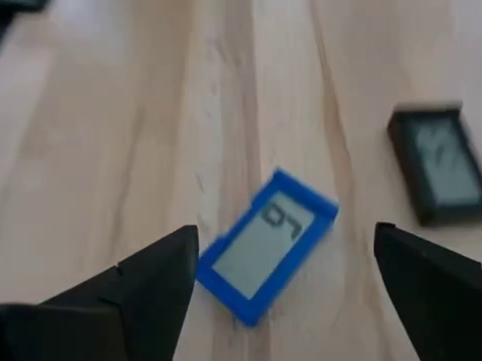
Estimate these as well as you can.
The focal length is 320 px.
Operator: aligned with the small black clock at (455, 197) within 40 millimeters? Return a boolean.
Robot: false
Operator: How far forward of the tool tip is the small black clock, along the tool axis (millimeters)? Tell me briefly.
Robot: 40 millimeters.
